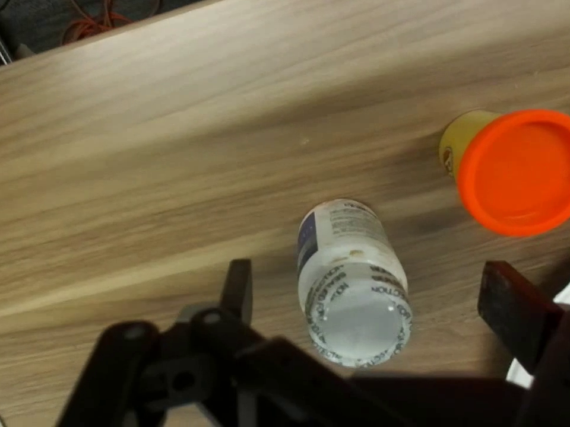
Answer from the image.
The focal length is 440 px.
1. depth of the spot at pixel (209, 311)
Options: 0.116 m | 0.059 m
0.116 m
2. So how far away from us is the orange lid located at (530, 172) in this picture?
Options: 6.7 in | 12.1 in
6.7 in
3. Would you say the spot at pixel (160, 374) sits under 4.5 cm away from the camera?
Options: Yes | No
No
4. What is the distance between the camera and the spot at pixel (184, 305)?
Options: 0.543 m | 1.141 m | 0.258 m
0.258 m
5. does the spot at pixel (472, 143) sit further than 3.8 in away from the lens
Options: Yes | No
Yes
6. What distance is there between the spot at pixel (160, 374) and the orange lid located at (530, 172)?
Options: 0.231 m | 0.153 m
0.153 m
